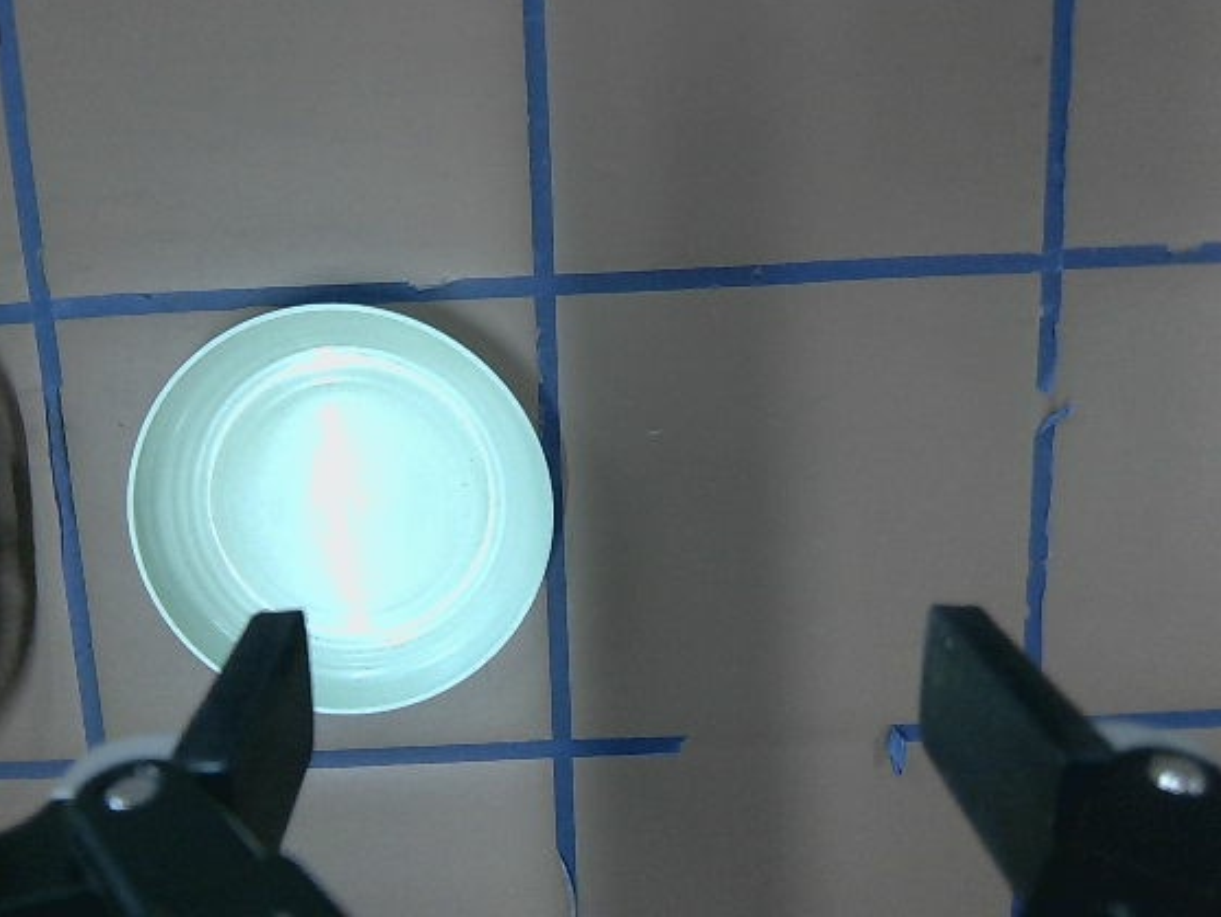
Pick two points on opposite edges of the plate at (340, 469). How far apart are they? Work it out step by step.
Actual size ≈ 19.9 cm
Edge pixels: (142, 426), (539, 583)
Size in the image = √((539 − 142)² + (583 − 426)²) = 427 px
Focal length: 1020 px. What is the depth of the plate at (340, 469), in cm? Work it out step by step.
Depth = focal length × actual size ÷ size in the image = 1020 × 19.9 ÷ 427 = 47.5 cm
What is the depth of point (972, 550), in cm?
50.7
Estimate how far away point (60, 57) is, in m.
0.47
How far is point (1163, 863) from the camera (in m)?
0.09
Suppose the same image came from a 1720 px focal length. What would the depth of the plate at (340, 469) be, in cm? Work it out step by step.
Depth = focal length × actual size ÷ size in the image = 1720 × 19.9 ÷ 427 = 80.2 cm
